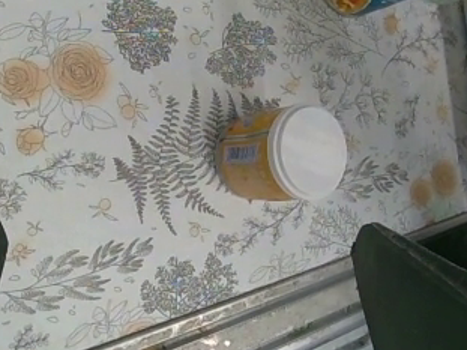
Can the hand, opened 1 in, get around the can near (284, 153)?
nope
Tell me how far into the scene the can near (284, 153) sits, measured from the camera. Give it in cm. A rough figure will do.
It's about 38 cm away.
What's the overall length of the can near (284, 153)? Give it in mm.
91 mm, roughly.
